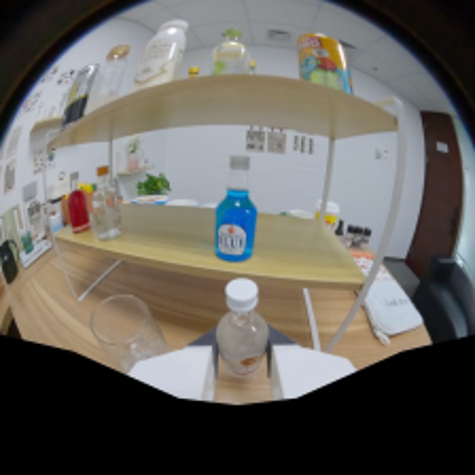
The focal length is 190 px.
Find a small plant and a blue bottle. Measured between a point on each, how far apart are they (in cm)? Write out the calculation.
Small plant: pixel (153, 185), depth ≈ 131.6 cm
Blue bottle: pixel (236, 217), depth ≈ 16.1 cm
Difference in the image plane ≈ 77.3 cm
Depth difference = 131.6 - 16.1 = 115.5 cm
Total distance = √(difference in the image plane² + depth difference²) = √(77.3² + 115.5²) = 139.0 cm
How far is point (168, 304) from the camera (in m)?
0.32
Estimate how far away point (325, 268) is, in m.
0.18
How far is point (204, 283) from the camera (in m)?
0.39
